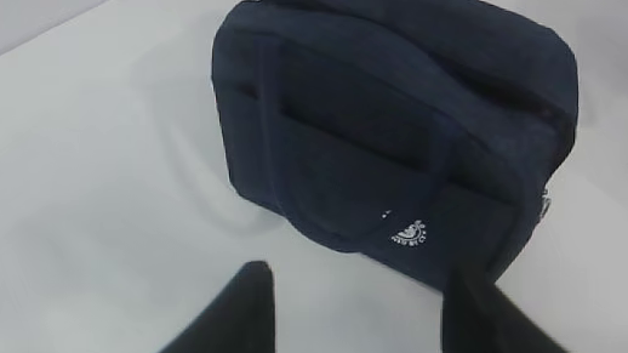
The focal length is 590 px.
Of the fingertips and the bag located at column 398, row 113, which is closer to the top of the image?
The bag located at column 398, row 113 is nearer the top of the image than the fingertips.
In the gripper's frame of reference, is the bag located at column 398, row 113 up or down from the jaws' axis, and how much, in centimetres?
Move the gripper 3.1 centimetres down.
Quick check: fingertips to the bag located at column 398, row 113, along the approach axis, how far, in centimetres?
That'd be 23.1 centimetres.
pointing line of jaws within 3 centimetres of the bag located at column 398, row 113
no
